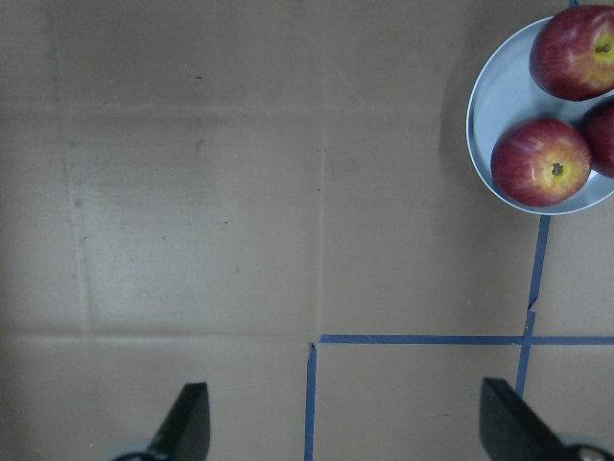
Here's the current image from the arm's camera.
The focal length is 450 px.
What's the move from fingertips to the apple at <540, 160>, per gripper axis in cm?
18.2 cm right / 9.5 cm up / 22.9 cm forward

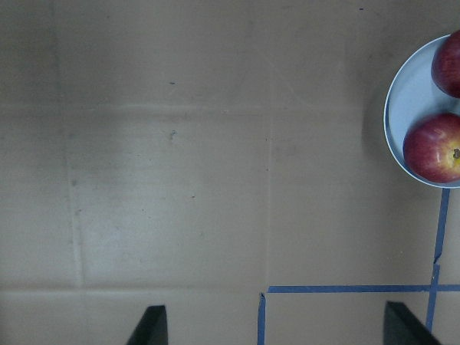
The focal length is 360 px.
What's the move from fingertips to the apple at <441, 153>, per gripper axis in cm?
19.7 cm right / 6.8 cm up / 23.5 cm forward

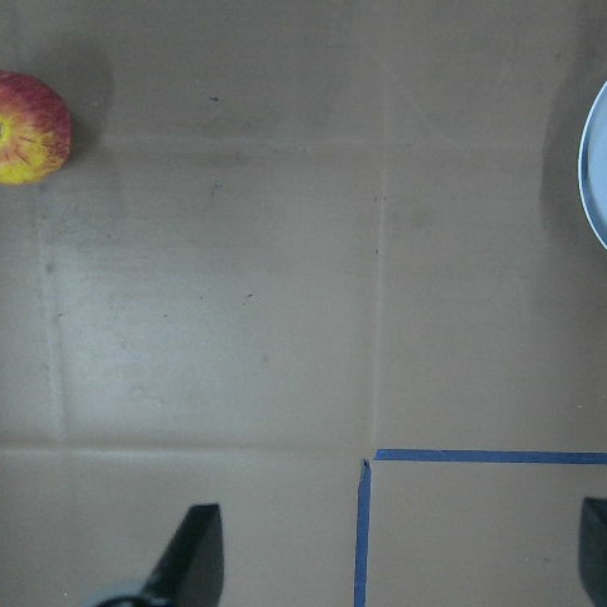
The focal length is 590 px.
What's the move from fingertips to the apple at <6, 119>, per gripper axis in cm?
22.3 cm left / 14.9 cm up / 20.7 cm forward

